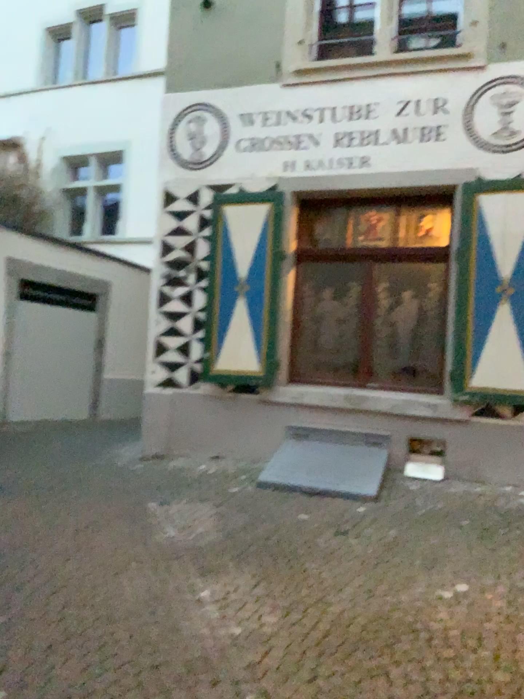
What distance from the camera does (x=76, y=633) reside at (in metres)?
2.47

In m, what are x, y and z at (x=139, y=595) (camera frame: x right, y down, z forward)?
(-0.61, 1.26, 2.91)

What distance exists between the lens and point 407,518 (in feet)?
13.7

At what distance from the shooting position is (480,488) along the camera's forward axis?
15.9 ft

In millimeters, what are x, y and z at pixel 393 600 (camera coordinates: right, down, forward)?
(664, 1302, 2939)

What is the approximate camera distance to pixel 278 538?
150 inches

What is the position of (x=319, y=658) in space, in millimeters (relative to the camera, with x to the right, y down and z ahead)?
(242, 1310, 2422)

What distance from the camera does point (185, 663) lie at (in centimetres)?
234

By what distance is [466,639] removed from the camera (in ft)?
8.44

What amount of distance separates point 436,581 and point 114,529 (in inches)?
79.5

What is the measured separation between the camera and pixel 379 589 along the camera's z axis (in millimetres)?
3064

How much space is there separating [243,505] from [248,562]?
1065mm

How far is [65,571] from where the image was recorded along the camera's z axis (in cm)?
309

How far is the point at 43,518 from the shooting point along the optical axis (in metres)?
3.84
